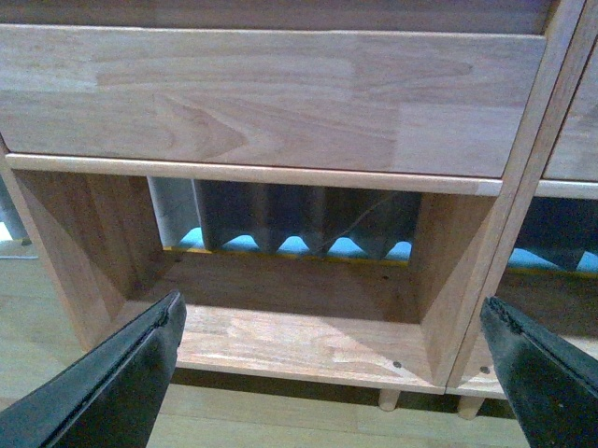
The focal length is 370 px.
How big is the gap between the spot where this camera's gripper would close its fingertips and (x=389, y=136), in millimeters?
301

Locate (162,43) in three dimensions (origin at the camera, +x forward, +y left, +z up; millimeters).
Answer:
(349, 129, 175)

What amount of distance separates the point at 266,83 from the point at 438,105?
16.5cm

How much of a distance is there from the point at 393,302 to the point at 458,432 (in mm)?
243

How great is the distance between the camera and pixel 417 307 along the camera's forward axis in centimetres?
68.8

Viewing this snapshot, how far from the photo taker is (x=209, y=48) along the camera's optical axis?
34.6cm

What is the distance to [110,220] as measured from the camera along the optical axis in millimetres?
629

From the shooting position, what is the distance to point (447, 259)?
52.5 cm

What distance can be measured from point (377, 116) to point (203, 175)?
0.651ft

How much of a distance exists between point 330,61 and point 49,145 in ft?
1.074

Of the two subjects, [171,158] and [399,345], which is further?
[399,345]

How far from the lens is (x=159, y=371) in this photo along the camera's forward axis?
8.7cm

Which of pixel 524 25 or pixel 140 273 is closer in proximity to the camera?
pixel 524 25

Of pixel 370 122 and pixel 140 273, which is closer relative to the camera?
pixel 370 122

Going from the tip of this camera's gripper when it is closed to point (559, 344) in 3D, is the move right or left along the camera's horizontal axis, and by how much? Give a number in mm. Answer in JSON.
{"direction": "right", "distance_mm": 47}

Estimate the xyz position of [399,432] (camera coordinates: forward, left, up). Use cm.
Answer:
(63.7, -17.4, -35.1)

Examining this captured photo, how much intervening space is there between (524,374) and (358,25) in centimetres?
33.3

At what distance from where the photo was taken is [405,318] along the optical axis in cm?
69.1

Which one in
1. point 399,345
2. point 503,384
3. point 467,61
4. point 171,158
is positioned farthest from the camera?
point 399,345

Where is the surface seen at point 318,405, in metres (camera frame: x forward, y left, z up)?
(0.681, -0.036, -0.324)

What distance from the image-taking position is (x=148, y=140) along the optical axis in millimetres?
402

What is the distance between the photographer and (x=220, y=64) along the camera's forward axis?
13.87 inches

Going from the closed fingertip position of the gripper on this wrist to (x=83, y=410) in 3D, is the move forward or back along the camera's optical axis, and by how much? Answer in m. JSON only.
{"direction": "back", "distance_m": 0.040}

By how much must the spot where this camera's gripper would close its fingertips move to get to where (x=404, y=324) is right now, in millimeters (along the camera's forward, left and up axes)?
(579, -184, -153)

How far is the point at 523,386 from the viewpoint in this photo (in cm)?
8.5

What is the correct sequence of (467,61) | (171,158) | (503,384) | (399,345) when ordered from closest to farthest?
1. (503,384)
2. (467,61)
3. (171,158)
4. (399,345)

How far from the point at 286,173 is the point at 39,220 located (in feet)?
1.109
